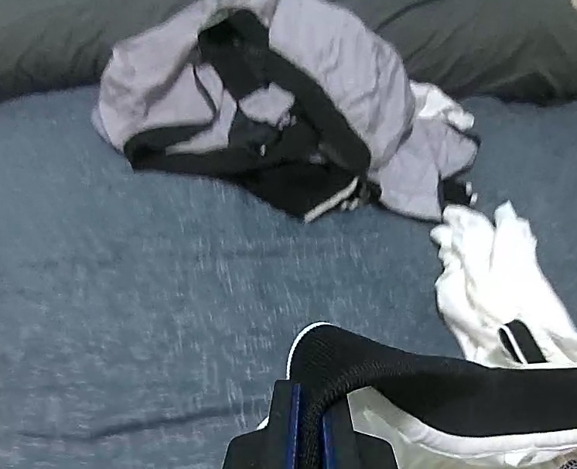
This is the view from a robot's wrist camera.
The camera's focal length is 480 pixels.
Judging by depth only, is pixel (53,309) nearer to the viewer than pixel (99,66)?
Yes

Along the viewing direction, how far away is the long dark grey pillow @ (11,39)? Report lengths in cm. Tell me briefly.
That's 63.8 cm.

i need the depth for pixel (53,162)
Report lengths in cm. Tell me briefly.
Depth: 57.5 cm.

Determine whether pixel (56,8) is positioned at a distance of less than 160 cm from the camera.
Yes

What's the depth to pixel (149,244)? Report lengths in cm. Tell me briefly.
I'd say 47.4 cm.

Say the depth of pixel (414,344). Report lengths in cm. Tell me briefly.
Around 41.5 cm.

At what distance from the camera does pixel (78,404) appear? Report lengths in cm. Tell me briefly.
That's 32.5 cm.

